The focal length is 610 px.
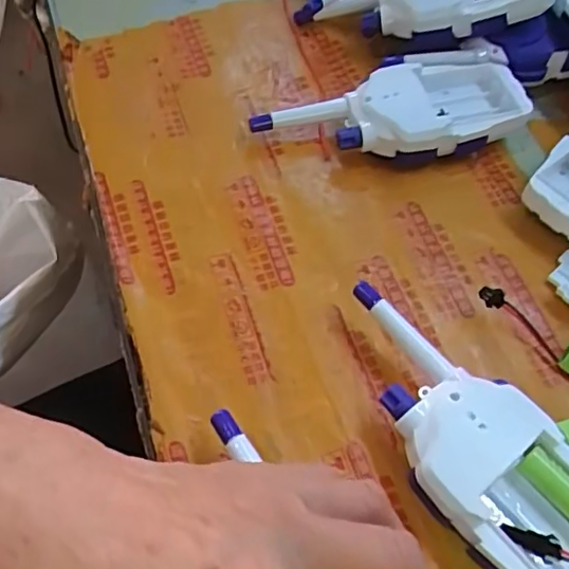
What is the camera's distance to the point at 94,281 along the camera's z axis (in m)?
0.54

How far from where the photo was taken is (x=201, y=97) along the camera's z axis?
15.93 inches

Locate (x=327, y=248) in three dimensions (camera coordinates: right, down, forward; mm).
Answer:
(24, -21, 344)

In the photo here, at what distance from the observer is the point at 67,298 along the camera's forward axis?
0.48m

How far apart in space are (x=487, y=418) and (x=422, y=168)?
0.573 ft

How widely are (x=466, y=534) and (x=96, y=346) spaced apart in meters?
0.41

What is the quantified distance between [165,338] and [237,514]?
13.4 centimetres

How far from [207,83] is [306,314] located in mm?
187

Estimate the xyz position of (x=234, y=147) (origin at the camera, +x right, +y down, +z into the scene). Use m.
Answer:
(-0.032, -0.086, 0.383)

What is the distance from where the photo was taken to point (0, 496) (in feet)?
0.64

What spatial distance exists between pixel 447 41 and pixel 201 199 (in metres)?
0.20

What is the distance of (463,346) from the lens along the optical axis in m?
0.32

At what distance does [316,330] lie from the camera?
318 millimetres

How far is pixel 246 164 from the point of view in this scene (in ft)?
1.23

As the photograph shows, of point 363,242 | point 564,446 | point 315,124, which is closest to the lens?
point 564,446

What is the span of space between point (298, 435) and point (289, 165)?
17.1 centimetres

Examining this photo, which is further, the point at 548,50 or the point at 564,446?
the point at 548,50

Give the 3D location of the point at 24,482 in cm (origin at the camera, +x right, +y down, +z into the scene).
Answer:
(-8.6, 6.5, 20.0)

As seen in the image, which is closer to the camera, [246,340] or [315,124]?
[246,340]

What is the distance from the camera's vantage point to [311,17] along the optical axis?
42.3 centimetres

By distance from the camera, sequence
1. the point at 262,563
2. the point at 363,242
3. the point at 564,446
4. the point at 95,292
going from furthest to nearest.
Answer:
the point at 95,292 → the point at 363,242 → the point at 564,446 → the point at 262,563

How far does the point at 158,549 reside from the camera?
18.3 centimetres
